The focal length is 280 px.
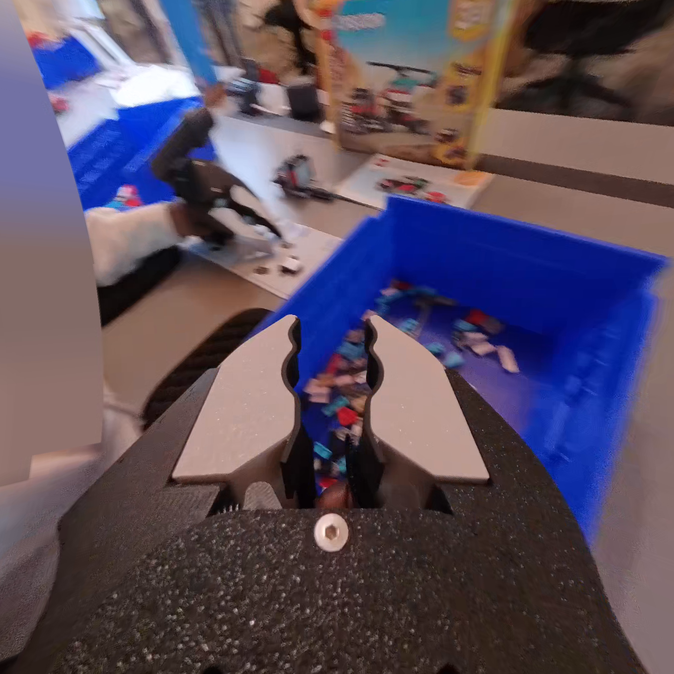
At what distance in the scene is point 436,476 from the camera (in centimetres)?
6.3

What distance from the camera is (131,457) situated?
0.07 metres

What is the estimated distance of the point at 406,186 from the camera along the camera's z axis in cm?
44.3

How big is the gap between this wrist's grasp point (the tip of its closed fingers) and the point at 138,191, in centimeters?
51.2

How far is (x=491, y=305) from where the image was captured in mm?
289

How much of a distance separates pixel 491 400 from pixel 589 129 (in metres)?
0.49

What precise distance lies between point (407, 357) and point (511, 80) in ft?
9.45

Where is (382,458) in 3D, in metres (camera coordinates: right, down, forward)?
(0.011, 0.031, 0.071)

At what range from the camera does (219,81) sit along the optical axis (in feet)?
2.62

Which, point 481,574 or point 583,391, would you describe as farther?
point 583,391

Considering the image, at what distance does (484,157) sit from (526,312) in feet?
1.07

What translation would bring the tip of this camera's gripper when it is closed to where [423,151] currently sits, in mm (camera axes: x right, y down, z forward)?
(141, -290, 310)

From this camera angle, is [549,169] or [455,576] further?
[549,169]

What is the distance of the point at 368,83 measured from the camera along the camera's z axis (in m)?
0.43

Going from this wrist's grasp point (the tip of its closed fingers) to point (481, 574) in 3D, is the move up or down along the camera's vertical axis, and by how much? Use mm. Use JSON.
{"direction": "down", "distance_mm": 46}

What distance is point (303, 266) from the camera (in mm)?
391

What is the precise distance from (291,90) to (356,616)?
828 millimetres

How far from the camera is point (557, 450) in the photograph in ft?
0.57

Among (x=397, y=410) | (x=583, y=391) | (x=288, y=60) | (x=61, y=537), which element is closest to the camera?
(x=397, y=410)

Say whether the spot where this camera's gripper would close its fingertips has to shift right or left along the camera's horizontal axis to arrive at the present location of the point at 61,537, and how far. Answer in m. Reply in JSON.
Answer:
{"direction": "left", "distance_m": 0.239}

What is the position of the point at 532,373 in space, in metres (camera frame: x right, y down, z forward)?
(0.178, 0.033, 0.258)

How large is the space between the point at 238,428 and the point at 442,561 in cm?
5.2

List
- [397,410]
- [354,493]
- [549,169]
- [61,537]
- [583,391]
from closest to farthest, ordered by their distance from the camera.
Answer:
[397,410], [583,391], [354,493], [61,537], [549,169]

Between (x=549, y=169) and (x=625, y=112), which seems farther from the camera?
(x=625, y=112)

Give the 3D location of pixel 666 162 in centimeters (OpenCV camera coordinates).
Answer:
(43.5, -23.1, 37.4)

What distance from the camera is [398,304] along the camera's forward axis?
32.8cm

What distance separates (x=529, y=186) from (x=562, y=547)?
48.1 centimetres
